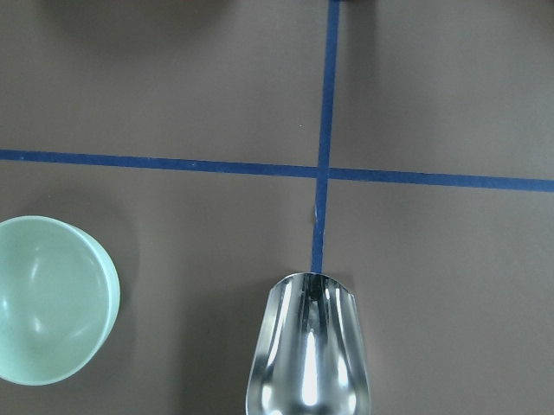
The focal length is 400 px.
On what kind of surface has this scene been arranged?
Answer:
The scene is arranged on a flat, grey-brown surface marked with crossing blue lines.
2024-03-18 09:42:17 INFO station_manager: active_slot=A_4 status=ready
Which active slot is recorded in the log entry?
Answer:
A_4
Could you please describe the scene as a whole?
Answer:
A pale green, round bowl is partly visible at the left of a plain greyish surface. A shiny, curved metal object extends into view from the bottom edge, and two blue lines cross on the surface. Dark shapes are partly visible along the top edge.
Estimate how far from the lens the shiny metal scoop at column 306, row 354 is. Reply in plain English.
Answer:
I'd estimate 0.33 m.
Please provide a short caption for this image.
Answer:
Tabletop viewed from a robot's wrist
